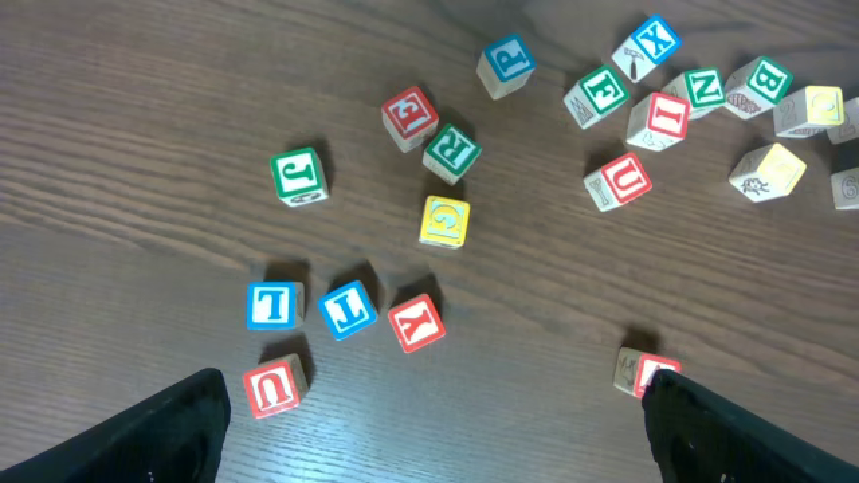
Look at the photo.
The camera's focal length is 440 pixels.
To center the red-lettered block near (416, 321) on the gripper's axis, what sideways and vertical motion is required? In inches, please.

left: 0.4 inches and down: 4.0 inches

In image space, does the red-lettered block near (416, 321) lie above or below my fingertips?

above

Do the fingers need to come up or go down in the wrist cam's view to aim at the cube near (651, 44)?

up

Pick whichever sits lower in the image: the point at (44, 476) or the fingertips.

the point at (44, 476)

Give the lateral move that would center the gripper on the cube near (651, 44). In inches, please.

right: 6.4 inches

